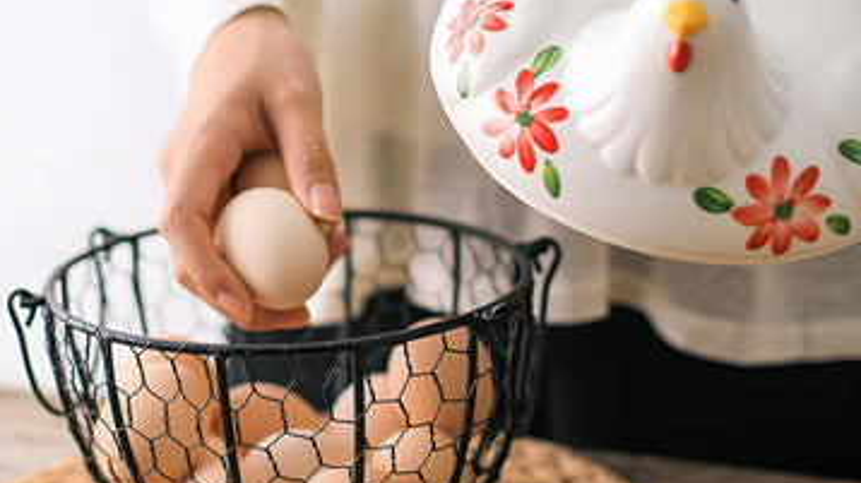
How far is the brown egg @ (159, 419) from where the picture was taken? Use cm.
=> 76.8 cm
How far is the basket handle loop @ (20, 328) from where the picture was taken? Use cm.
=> 76.0 cm
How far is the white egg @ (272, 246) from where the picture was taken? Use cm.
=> 75.0 cm
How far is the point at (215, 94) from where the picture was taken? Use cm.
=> 79.7 cm
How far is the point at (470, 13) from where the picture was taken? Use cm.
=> 67.8 cm
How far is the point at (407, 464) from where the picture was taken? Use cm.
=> 77.0 cm
